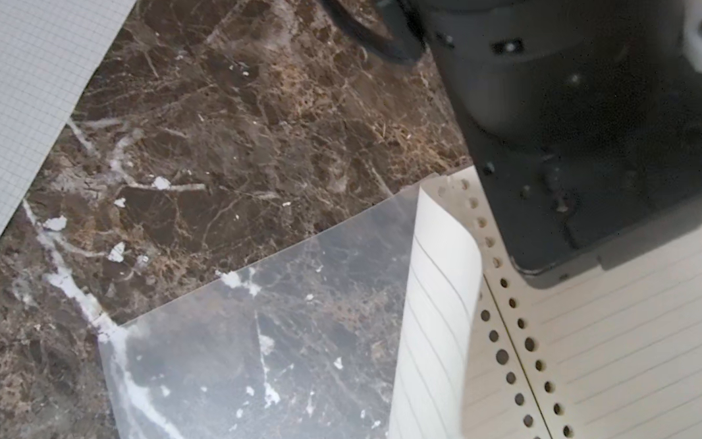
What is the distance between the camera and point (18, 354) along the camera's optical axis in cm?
25.5

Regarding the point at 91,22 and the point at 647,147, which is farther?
the point at 91,22

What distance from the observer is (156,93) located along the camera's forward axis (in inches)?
10.80

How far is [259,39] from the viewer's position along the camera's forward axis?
26.7 centimetres

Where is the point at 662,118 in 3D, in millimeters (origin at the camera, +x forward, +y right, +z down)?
(96, 75, -23)

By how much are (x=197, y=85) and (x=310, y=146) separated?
0.07m

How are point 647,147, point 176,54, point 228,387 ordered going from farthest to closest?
point 176,54, point 228,387, point 647,147

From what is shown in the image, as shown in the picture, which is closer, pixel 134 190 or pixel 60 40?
pixel 134 190

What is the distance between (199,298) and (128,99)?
113 millimetres

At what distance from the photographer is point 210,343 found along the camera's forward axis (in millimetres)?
230

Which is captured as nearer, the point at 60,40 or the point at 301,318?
the point at 301,318

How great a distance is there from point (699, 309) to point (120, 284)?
11.08 inches

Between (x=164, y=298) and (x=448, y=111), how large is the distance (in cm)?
16.7

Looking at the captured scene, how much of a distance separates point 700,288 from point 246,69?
0.829 ft

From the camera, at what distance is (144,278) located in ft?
0.81

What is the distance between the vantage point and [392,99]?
23.8cm

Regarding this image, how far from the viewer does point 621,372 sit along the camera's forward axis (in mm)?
174

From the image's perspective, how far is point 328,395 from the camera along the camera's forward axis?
0.682 feet

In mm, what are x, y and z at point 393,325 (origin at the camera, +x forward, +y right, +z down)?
(208, 22, 47)

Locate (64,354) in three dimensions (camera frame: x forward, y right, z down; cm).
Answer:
(24.8, -13.7, 6.4)

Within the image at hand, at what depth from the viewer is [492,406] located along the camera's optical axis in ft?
0.61

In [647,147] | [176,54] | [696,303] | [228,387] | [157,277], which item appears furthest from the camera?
[176,54]

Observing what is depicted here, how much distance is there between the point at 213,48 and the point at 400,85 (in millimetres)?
107
